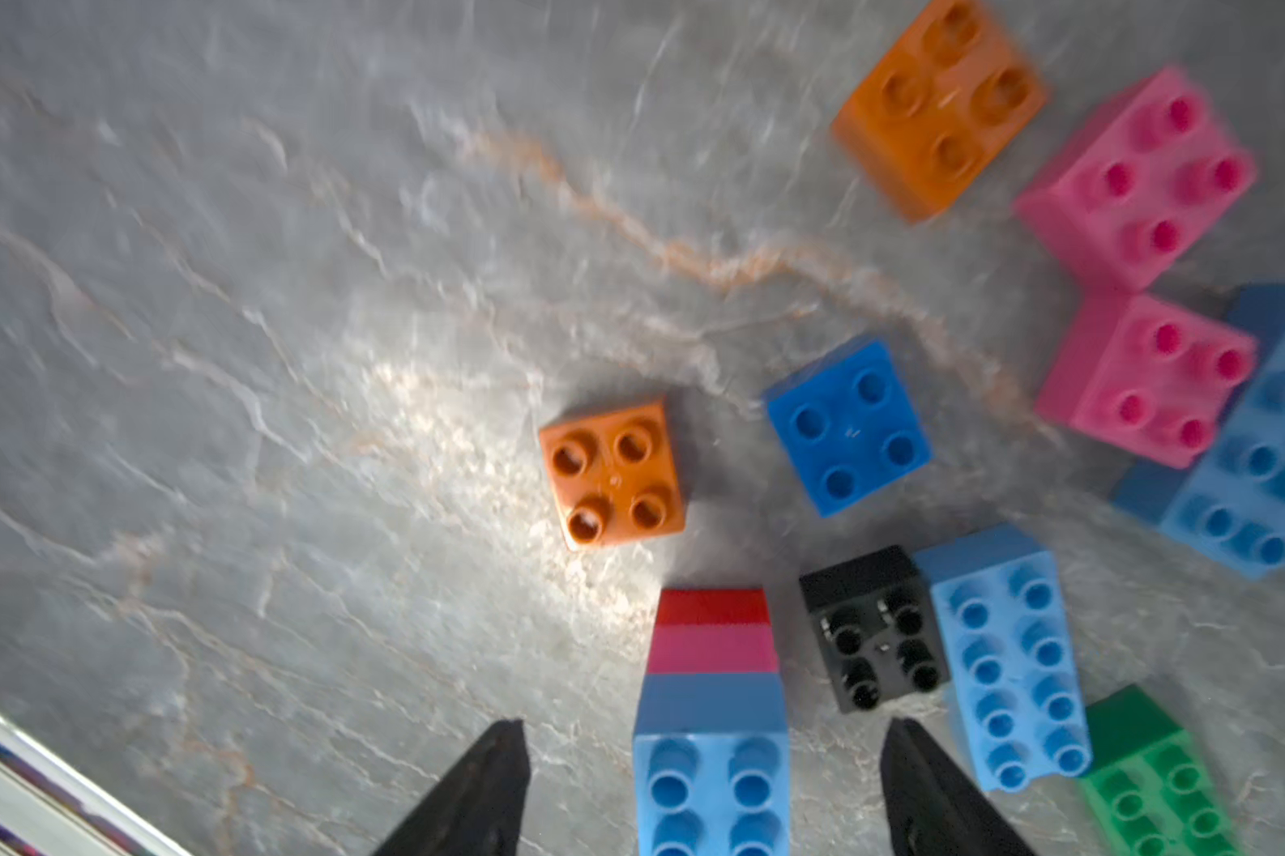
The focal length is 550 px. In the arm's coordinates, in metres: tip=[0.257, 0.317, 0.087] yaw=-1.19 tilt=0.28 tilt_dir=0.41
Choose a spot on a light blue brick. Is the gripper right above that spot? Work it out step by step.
Light blue brick: at (1017, 708)
Going straight down, the gripper lands at: (705, 625)
Error right in the image ≈ 0.086 m
Error up in the image ≈ -0.026 m
Image right, in the arm's axes = (cos(yaw), sin(yaw)) = (cos(-1.19), sin(-1.19)) = (0.372, -0.928)
Image up, in the arm's axes = (-sin(yaw), cos(yaw)) = (0.928, 0.372)
Move = error right × image right + error up × image up = 0.086 × (0.372, -0.928) + (-0.026) × (0.928, 0.372) = (0.008, -0.089) m
New position = tip + move = (0.257, 0.317) + (0.008, -0.089) = (0.265, 0.228) m
Length of the move = √(0.008² + (-0.089)²) = 0.089 m
Lined up (within 0.02 m)? 0.089 ≥ 0.02, so no
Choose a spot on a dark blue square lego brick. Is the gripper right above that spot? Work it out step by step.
Dark blue square lego brick: at (838, 407)
Going straight down, the gripper lands at: (705, 625)
Error right in the image ≈ 0.032 m
Error up in the image ≈ 0.052 m
Image right, in the arm's axes = (cos(yaw), sin(yaw)) = (cos(-1.19), sin(-1.19)) = (0.372, -0.928)
Image up, in the arm's axes = (-sin(yaw), cos(yaw)) = (0.928, 0.372)
Move = error right × image right + error up × image up = 0.032 × (0.372, -0.928) + 0.052 × (0.928, 0.372) = (0.060, -0.010) m
New position = tip + move = (0.257, 0.317) + (0.060, -0.010) = (0.317, 0.307) m
Length of the move = √(0.060² + (-0.010)²) = 0.061 m
Lined up (within 0.02 m)? 0.061 ≥ 0.02, so no
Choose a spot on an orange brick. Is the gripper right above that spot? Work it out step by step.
Orange brick: at (952, 90)
Going straight down, the gripper lands at: (705, 625)
Error right in the image ≈ 0.052 m
Error up in the image ≈ 0.116 m
Image right, in the arm's axes = (cos(yaw), sin(yaw)) = (cos(-1.19), sin(-1.19)) = (0.372, -0.928)
Image up, in the arm's axes = (-sin(yaw), cos(yaw)) = (0.928, 0.372)
Move = error right × image right + error up × image up = 0.052 × (0.372, -0.928) + 0.116 × (0.928, 0.372) = (0.127, -0.005) m
New position = tip + move = (0.257, 0.317) + (0.127, -0.005) = (0.384, 0.312) m
Length of the move = √(0.127² + (-0.005)²) = 0.127 m
Lined up (within 0.02 m)? 0.127 ≥ 0.02, so no
